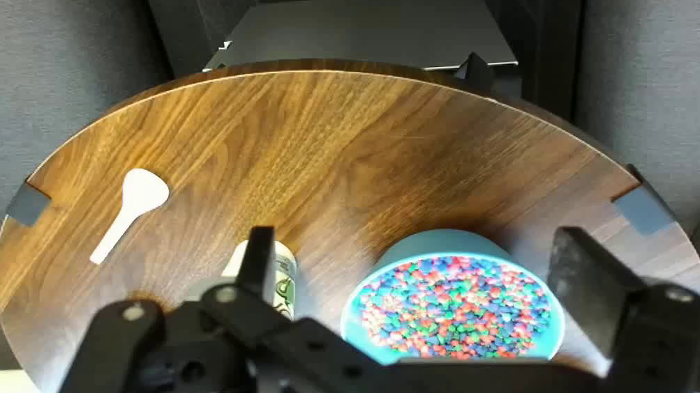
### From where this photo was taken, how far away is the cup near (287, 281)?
Close to 17.3 inches.

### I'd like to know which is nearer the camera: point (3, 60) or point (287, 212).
Point (287, 212) is closest.

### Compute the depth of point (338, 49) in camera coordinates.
Maybe 39.9 inches.

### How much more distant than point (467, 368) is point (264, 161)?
Something like 12.5 inches.

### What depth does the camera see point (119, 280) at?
Approximately 20.0 inches.

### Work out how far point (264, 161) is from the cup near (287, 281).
~4.2 inches

